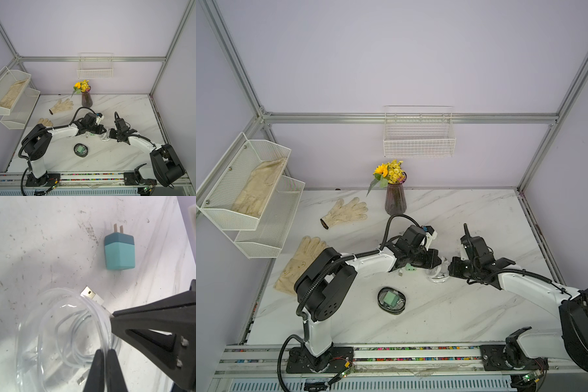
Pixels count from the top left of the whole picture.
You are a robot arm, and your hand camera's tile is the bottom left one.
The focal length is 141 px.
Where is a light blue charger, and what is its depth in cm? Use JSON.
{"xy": [119, 252], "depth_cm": 18.9}
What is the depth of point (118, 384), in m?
0.066
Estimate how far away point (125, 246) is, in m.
0.197
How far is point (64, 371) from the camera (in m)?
0.152
